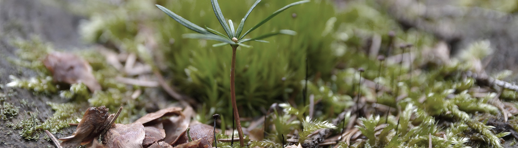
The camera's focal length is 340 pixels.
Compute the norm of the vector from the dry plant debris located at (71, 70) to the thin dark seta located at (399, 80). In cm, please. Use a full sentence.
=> The actual distance between the dry plant debris located at (71, 70) and the thin dark seta located at (399, 80) is close to 10.7 cm.
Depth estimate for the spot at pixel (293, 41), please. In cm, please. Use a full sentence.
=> The picture puts the spot at pixel (293, 41) at a depth of 11.4 cm.
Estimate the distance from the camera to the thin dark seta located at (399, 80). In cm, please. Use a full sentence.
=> The distance between the camera and the thin dark seta located at (399, 80) comes out to 11.6 cm.
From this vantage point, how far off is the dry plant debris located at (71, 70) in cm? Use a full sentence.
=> From where the picture was taken, the dry plant debris located at (71, 70) is about 10.8 cm away.
